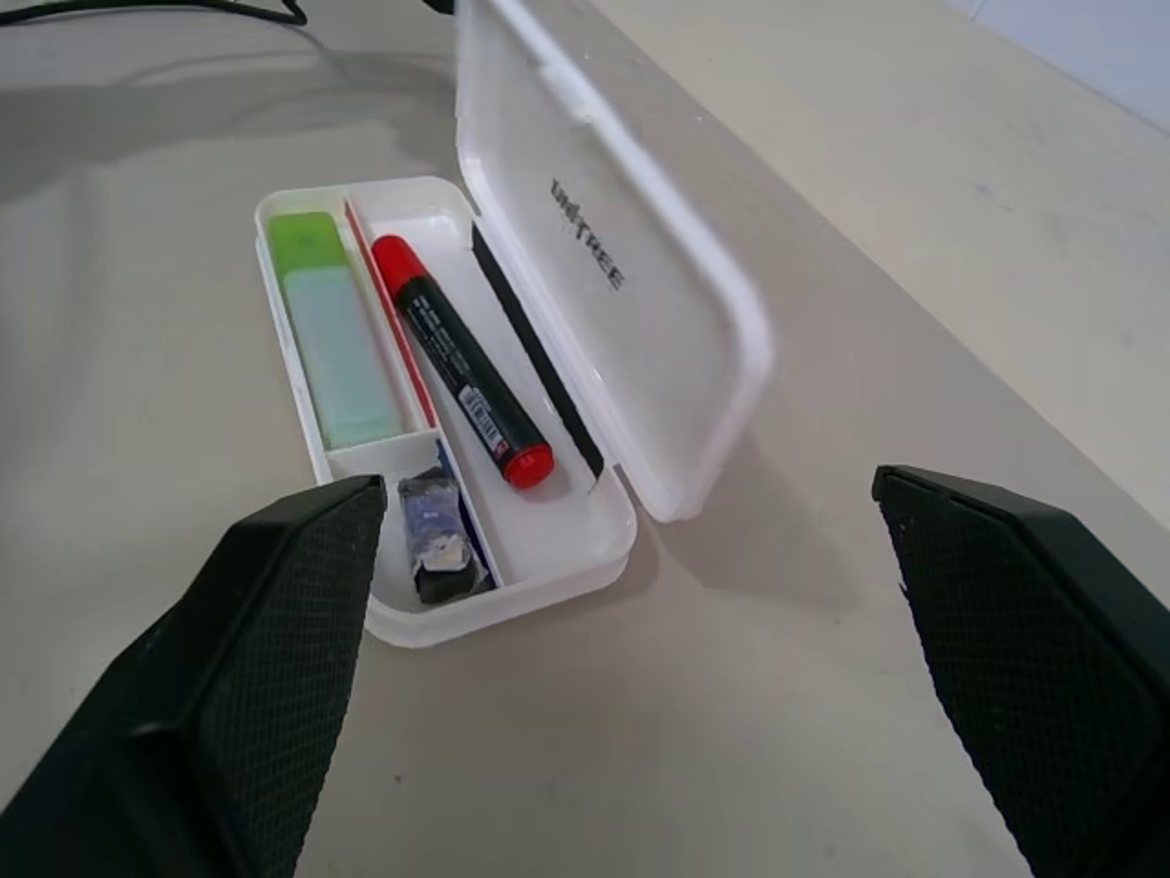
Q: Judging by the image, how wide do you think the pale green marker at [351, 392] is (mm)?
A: 27mm
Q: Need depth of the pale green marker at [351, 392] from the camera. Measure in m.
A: 0.251m
